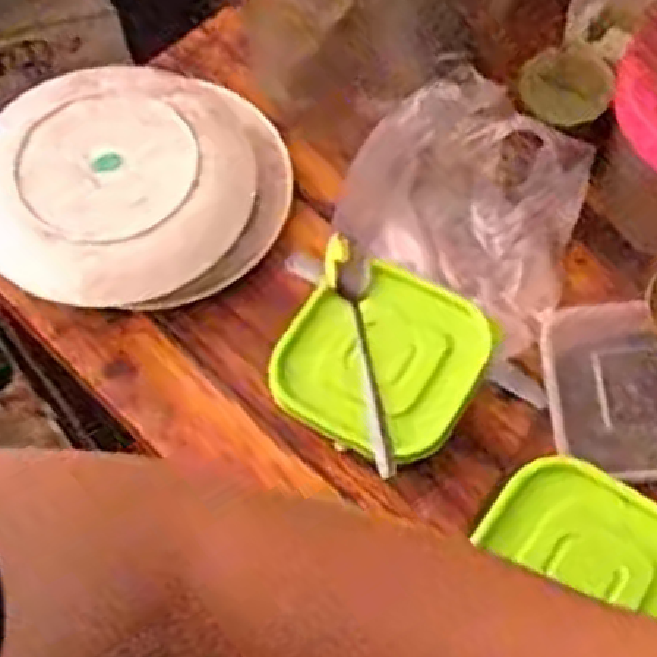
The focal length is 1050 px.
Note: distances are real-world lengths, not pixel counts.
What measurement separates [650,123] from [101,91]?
15.18 inches

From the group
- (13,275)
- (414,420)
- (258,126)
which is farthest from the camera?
(258,126)

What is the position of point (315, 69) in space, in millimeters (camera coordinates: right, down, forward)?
(-9, -197, 820)

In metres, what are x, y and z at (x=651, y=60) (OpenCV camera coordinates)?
(0.204, -0.169, 0.660)

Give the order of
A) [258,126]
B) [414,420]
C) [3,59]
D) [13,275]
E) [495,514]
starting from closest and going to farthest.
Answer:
1. [495,514]
2. [414,420]
3. [13,275]
4. [258,126]
5. [3,59]

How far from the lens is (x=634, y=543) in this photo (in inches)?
22.54

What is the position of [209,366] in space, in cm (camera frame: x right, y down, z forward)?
(-8.4, 2.7, 76.0)

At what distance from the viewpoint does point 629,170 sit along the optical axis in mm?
745

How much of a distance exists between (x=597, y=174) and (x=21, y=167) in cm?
39.9

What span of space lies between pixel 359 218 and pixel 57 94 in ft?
0.765

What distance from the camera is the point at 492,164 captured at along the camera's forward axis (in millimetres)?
748

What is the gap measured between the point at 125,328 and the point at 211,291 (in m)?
0.065

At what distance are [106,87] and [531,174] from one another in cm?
31.3

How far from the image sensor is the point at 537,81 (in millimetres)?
752

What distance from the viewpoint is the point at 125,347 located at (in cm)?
75.6

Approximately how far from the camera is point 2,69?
134.3 centimetres

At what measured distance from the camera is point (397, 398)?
0.657 metres

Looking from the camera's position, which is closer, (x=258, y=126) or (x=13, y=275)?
(x=13, y=275)

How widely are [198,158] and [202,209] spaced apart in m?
0.036

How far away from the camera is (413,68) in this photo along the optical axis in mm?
800

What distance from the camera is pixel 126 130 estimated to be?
749 millimetres

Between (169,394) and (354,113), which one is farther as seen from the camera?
(354,113)

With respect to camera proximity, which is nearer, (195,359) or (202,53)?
(195,359)
